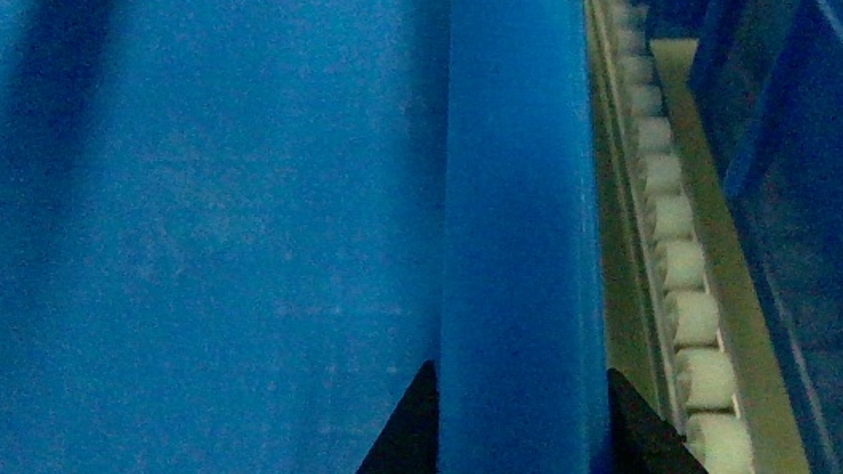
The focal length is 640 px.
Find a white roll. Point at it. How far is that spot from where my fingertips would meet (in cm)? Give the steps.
Where the fingertips would meet: pixel (507, 376), depth ≈ 10.1 cm
White roll: pixel (706, 382), depth ≈ 31.8 cm
Ahead = object depth - fingertip depth = 31.8 - 10.1 = 21.7 cm
Right of the fingertips ≈ 11.9 cm
Down from the fingertips ≈ 5.2 cm
Total distance = sqrt(ahead^2 + right^2 + down^2) = sqrt(21.7^2 + 11.9^2 + 5.2^2) = 25.3 cm
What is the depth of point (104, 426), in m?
0.22
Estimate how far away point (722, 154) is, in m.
0.39
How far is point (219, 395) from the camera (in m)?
0.23
